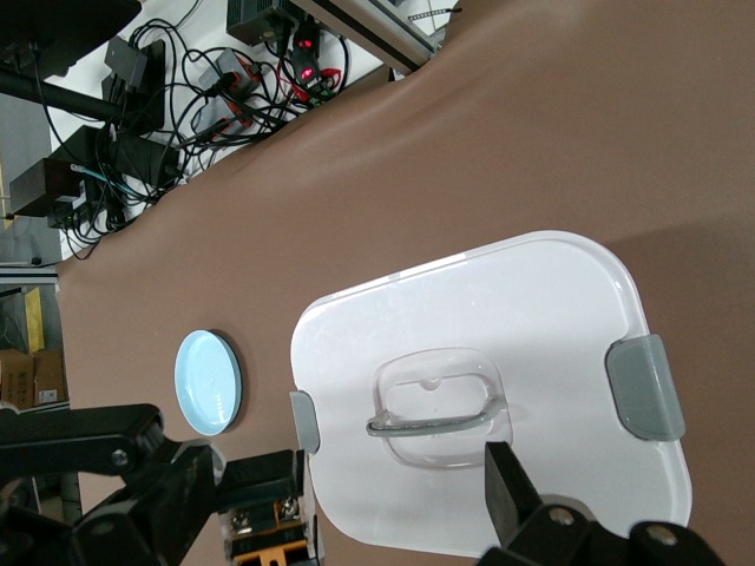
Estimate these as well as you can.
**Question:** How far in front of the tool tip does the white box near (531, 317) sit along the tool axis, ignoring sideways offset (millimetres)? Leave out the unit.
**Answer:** 167

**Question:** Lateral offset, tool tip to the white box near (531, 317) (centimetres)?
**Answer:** right by 12.2

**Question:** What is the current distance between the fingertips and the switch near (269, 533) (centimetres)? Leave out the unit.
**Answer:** 4.5

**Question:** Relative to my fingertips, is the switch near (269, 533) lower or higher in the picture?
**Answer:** lower

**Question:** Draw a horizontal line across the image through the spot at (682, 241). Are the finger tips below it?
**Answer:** yes

